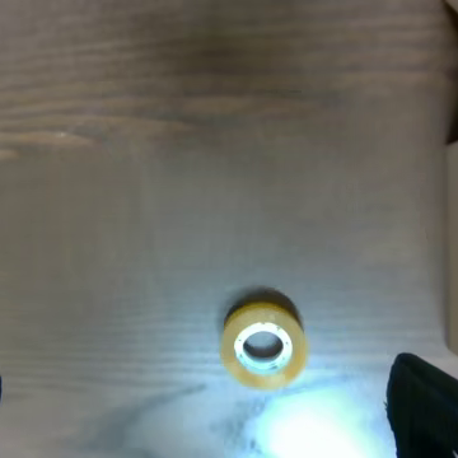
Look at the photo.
How wide is the tape roll from the gripper's point of view? Give it in centimetres. Round it. Just the number.
=> 5
Range to the tape roll? Give it in centimetres. Round it. Just the number.
=> 27
